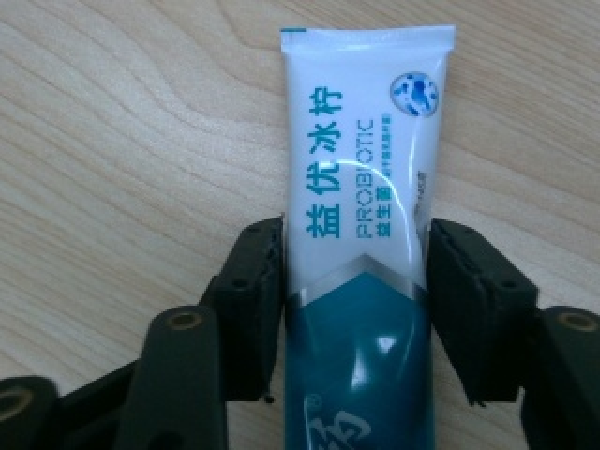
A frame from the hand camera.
The direct distance between the toothpaste tube @ column 360, row 216 and the point at column 563, row 220 works out to 2.6 in.
A string stretched from the point at column 239, row 120 to the point at column 417, row 351 would measure 3.1 in.
The camera depth at the toothpaste tube @ column 360, row 216 is 3.2 in.
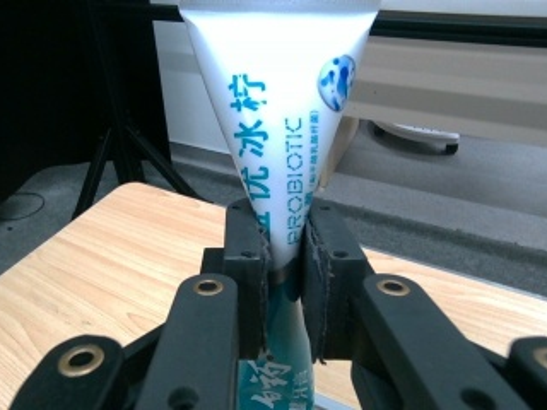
The direct distance between the white tube @ column 286, row 128 and the point at column 532, row 111 works out to 51.0 in.
A string stretched from the point at column 351, row 323 to the point at column 435, row 52 would measure 48.5 in.
The camera depth at the white tube @ column 286, row 128 is 3.1 in.
